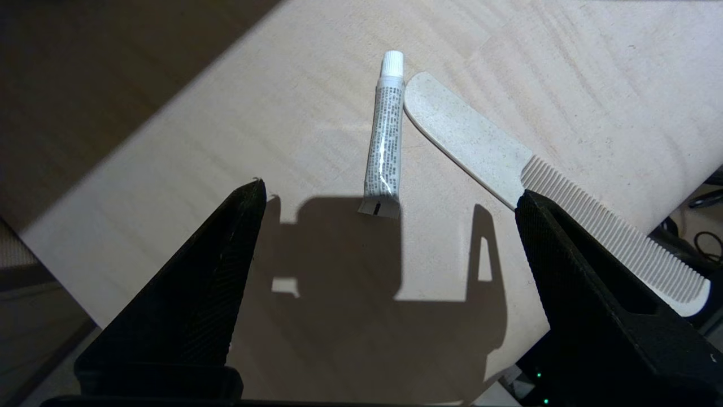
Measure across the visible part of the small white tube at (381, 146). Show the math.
Actual span ≈ 7.1 cm
Edge pixels: (379, 216), (385, 53)
Span in pixels = √((385 - 379)² + (216 - 53)²) = 163 px
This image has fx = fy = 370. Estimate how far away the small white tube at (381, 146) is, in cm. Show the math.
Distance = focal length · actual span / span in pixels = 370 · 7.1 / 163 = 16.1 cm
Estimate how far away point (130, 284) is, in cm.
15.8
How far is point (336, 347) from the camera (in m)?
0.160
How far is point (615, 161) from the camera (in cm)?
16.7
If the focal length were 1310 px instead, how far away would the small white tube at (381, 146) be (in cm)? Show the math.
Distance = focal length · actual span / span in pixels = 1310 · 7.1 / 163 = 57.1 cm
